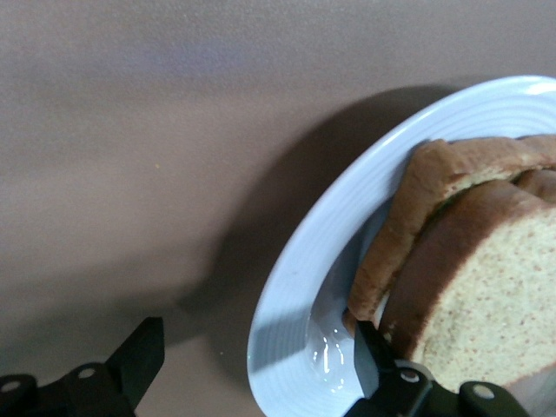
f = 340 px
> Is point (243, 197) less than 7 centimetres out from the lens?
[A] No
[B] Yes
A
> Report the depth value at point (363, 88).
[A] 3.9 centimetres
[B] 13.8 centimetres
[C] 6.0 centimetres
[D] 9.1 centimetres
B
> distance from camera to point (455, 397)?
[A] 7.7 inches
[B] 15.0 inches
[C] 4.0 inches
C
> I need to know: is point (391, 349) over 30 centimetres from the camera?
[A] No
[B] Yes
A
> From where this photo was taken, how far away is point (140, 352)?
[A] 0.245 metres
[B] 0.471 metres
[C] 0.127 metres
C
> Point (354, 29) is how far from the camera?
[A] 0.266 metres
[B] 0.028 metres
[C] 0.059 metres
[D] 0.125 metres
D
